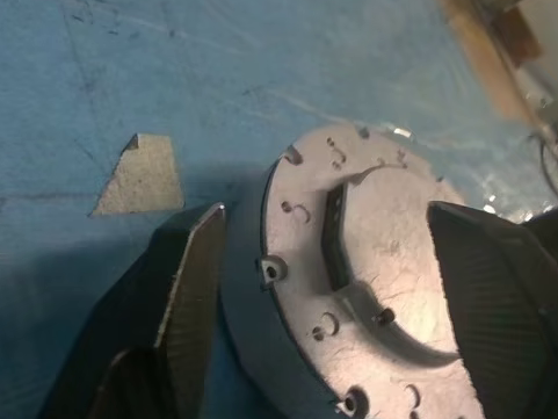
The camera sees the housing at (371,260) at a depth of 5in.
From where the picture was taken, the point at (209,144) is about 6in away.
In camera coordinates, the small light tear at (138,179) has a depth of 5in.
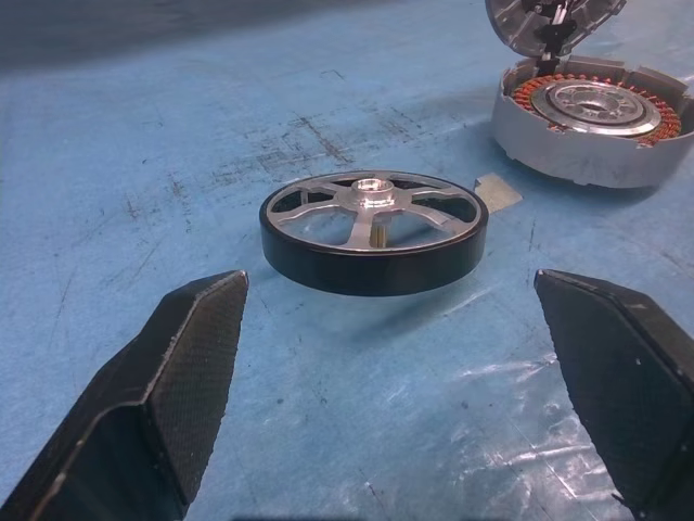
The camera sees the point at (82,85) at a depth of 12in.
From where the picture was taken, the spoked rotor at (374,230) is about 6in away.
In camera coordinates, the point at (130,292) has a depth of 7in.
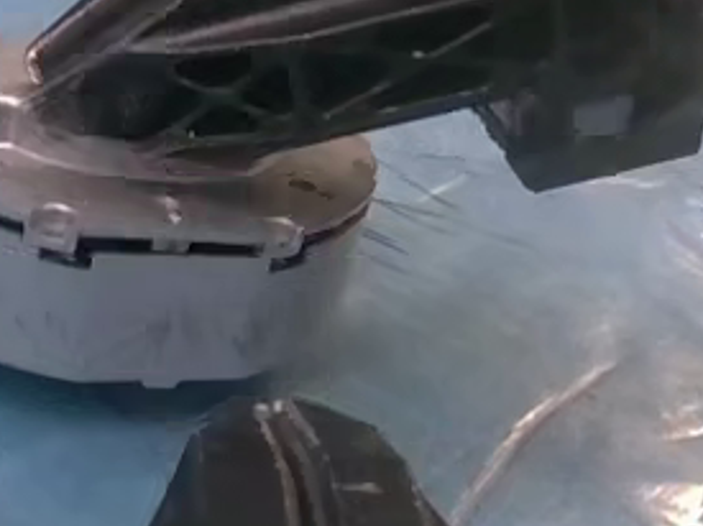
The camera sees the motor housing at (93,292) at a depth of 6in.
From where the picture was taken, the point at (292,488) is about 3in away.
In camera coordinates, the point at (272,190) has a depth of 6in.
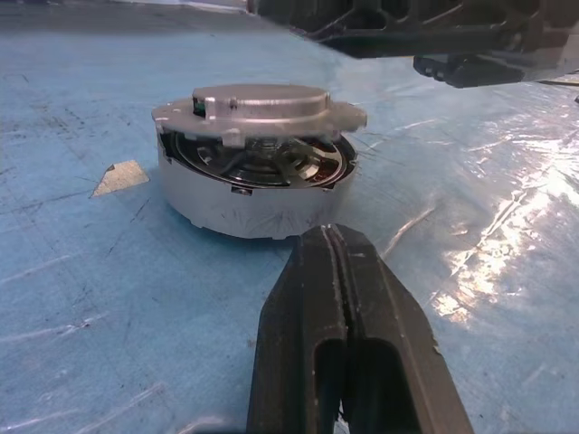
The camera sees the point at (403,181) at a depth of 9in.
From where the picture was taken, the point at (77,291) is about 5in away.
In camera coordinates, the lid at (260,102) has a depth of 5in.
